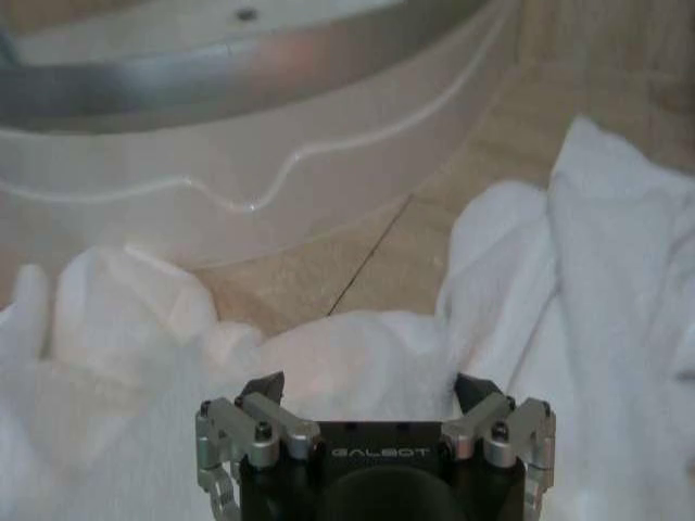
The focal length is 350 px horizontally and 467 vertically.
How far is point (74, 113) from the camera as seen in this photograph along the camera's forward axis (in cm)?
40.5

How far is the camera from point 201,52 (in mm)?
380

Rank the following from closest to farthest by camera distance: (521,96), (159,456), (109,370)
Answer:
(159,456) → (109,370) → (521,96)

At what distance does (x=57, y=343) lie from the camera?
14.95 inches

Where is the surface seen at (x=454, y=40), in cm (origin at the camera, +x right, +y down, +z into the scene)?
(15.5, -25.2, 52.6)

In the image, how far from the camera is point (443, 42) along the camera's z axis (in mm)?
508

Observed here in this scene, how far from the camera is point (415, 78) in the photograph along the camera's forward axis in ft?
1.58

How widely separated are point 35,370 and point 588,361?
0.48 metres

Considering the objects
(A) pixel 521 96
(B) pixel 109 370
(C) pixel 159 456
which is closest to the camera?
(C) pixel 159 456

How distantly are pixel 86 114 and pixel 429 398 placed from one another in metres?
0.44

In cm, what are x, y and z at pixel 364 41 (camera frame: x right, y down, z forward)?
(1.7, -20.4, 42.8)

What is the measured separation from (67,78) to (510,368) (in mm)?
493

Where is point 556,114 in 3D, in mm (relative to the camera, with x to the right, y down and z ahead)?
(385, -213, 658)

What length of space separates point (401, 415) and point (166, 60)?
14.27 inches

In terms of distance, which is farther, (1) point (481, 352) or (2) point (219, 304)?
(2) point (219, 304)

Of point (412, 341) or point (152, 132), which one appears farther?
point (152, 132)

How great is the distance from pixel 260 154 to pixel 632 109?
0.67 metres

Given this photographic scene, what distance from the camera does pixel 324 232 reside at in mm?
481

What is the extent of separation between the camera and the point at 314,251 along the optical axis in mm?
467

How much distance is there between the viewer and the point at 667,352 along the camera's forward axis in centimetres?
25.5

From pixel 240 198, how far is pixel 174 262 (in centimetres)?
11.2

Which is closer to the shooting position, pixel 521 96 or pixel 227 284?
pixel 227 284

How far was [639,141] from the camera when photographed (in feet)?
1.87
